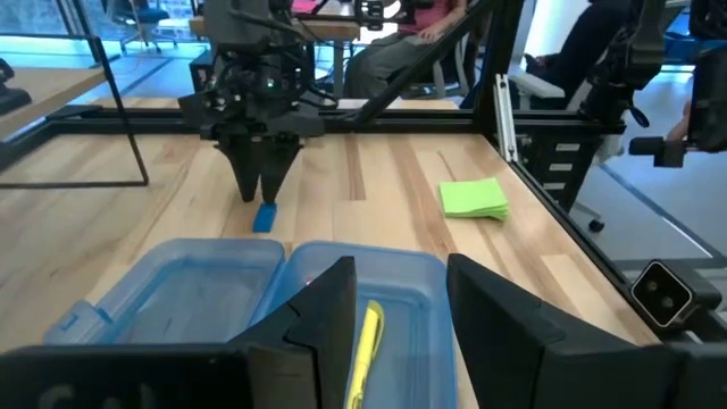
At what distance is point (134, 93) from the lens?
2831mm

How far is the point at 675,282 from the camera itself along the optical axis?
0.30 m

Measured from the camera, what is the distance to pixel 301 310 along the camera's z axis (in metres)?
0.07

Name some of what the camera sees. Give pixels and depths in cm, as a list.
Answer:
- yellow pencil [364, 347]: 28.5 cm

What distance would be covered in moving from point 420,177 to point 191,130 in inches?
15.40

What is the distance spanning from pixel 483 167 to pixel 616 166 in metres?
2.44

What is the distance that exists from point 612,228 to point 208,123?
82.00 inches

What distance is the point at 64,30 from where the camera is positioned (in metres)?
3.56

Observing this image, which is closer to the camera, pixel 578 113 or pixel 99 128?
pixel 99 128

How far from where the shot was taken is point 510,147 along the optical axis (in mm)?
595

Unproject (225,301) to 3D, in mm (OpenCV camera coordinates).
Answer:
(-126, 83, 326)

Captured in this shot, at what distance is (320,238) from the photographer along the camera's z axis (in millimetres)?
409

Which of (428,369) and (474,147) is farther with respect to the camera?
(474,147)

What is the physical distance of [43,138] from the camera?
1.885 ft

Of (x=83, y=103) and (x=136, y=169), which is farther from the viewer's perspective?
(x=83, y=103)

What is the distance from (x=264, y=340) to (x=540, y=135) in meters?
0.73

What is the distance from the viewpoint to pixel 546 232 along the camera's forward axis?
0.43 meters

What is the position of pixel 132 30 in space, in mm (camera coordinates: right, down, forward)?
(-2267, -1719, 3517)
